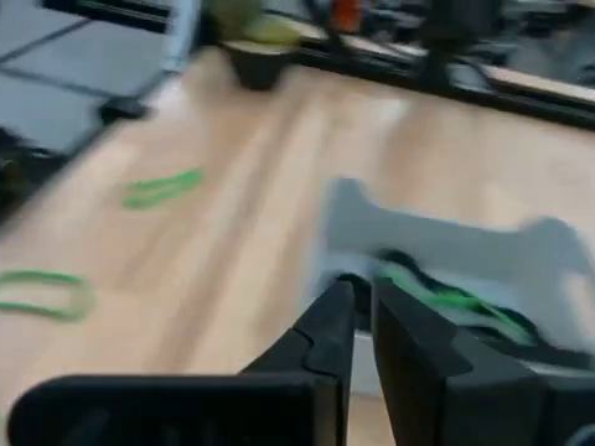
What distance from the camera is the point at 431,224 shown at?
31.9cm

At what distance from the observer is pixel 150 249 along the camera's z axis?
13.33 inches

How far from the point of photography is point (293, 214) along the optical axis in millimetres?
385

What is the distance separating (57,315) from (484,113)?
1.903ft

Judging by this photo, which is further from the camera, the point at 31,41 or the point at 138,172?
the point at 31,41

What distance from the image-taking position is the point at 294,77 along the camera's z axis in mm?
591

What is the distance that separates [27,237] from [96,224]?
1.96 inches

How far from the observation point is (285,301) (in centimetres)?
31.6

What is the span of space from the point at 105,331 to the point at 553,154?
55.9 centimetres

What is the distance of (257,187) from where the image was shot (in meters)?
0.41

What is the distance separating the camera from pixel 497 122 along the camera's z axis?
0.57 m

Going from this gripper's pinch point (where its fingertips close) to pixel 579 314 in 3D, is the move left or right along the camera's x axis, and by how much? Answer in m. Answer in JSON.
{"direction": "right", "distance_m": 0.177}

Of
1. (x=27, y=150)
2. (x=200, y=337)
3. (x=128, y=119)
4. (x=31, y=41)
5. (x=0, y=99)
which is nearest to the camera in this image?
(x=200, y=337)

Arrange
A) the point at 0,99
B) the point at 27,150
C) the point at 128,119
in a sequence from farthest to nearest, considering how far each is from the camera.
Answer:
the point at 0,99 > the point at 128,119 > the point at 27,150

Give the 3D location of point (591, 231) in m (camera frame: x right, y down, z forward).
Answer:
(0.322, 0.009, 0.415)

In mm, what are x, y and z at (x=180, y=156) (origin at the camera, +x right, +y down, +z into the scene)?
(-121, -69, 428)

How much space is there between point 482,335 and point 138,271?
27.0 cm

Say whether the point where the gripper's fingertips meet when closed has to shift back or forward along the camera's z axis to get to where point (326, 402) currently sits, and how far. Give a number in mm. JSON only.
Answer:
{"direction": "back", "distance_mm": 61}

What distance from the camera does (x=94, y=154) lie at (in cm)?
41.7

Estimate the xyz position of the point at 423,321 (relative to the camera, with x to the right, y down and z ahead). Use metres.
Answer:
(0.024, 0.019, 0.075)

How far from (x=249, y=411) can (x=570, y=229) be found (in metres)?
0.33

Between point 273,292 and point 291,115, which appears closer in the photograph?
point 273,292

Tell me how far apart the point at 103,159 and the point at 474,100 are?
515 mm

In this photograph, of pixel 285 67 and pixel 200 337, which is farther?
pixel 285 67

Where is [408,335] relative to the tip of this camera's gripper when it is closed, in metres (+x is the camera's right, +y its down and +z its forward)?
(0.002, 0.001, -0.038)

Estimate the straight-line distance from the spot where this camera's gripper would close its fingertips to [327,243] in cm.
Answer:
21.8

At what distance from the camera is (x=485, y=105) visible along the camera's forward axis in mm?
597
